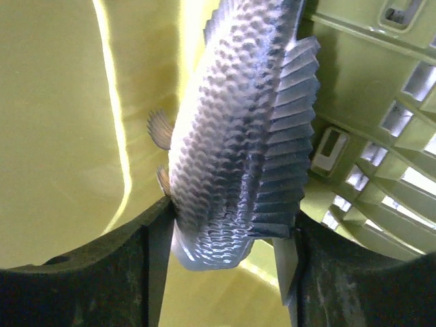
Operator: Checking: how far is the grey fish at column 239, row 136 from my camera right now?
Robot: ~0.094 m
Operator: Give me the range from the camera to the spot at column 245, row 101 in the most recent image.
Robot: ~0.090 m
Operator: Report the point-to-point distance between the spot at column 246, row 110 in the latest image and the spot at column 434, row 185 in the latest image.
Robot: ~0.078 m
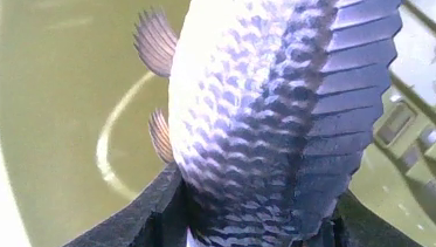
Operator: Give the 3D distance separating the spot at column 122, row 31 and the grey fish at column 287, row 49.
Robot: ~0.128 m
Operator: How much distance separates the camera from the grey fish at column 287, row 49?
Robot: ~0.087 m
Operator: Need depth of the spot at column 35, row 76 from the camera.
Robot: ~0.194 m
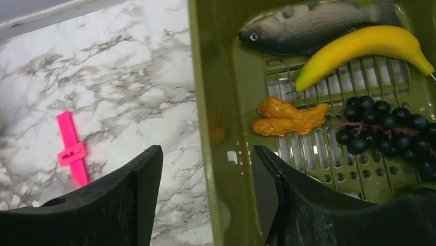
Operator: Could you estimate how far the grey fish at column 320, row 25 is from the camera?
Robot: ~0.338 m
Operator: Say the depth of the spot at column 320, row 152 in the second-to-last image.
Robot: ~0.096 m
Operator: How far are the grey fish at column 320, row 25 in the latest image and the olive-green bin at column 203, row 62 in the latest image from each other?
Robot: ~0.185 m
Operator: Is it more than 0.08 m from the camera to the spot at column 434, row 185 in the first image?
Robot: yes
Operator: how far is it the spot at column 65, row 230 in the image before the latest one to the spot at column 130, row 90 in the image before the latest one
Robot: ~0.065 m
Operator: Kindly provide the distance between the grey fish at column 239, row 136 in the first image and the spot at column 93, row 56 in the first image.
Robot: ~0.060 m
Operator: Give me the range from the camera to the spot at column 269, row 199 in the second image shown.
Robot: ~0.106 m
